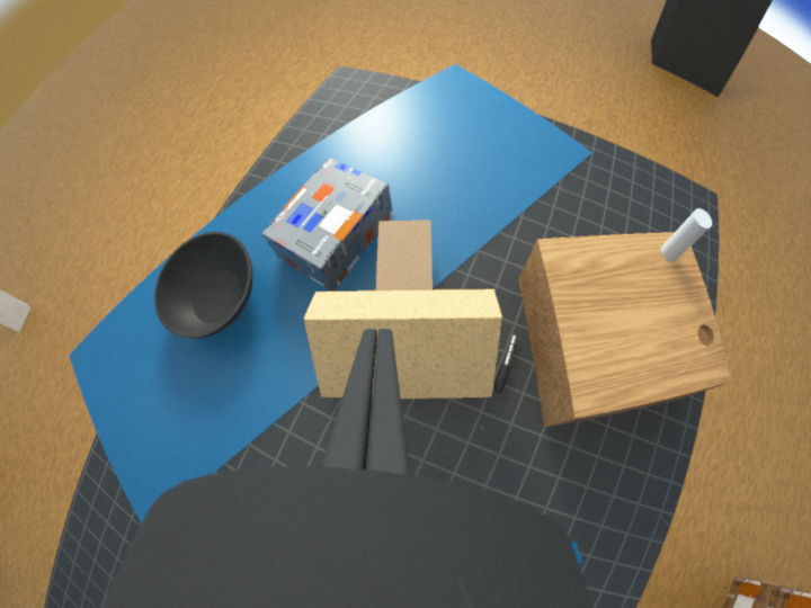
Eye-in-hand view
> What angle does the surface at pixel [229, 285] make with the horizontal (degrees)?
0 deg
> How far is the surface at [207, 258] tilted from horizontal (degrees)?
49 deg
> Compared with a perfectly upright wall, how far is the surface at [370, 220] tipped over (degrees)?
0 deg
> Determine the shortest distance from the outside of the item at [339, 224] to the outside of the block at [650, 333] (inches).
5.7 inches
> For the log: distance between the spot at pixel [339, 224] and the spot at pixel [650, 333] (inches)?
11.0 inches
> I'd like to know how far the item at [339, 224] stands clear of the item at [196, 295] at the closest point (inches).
0.8 inches
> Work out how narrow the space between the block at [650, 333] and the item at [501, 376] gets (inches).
0.5 inches
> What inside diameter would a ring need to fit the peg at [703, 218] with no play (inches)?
0.7 inches
